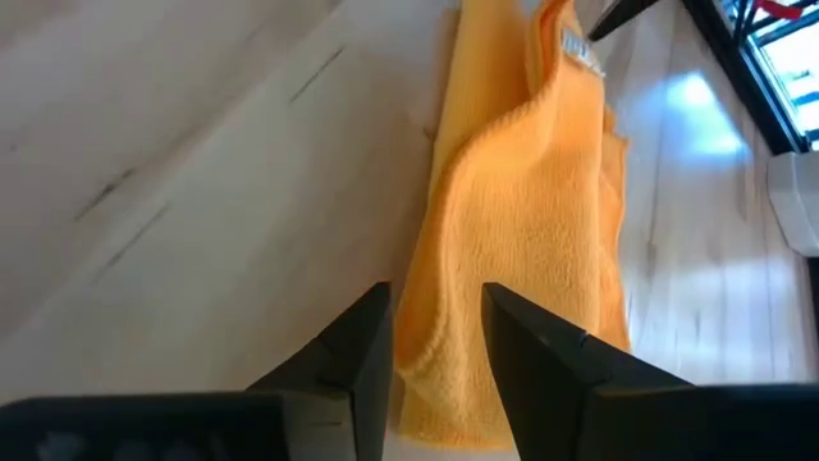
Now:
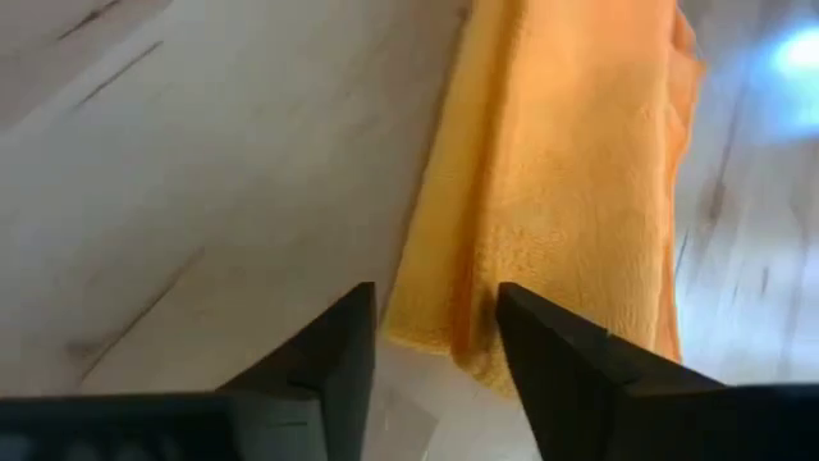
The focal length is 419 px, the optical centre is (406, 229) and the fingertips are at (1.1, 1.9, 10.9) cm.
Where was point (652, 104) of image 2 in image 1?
[580, 177]
